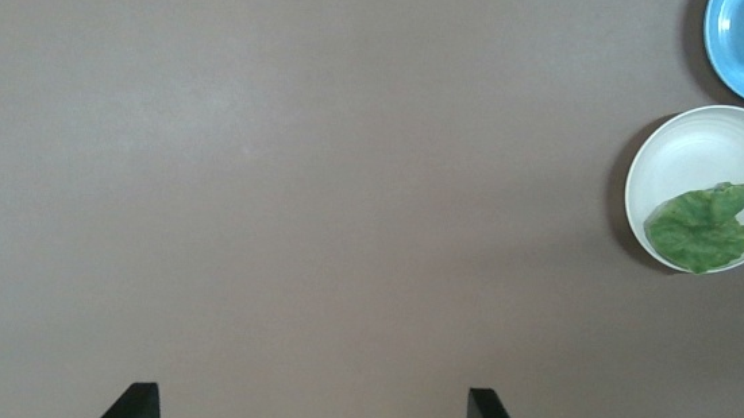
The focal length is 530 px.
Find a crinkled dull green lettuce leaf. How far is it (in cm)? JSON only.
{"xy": [696, 231], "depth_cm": 63.1}
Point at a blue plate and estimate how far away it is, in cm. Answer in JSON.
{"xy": [740, 61], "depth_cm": 60.1}
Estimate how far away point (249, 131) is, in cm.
63.6
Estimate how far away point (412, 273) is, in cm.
65.9
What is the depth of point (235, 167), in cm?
64.4
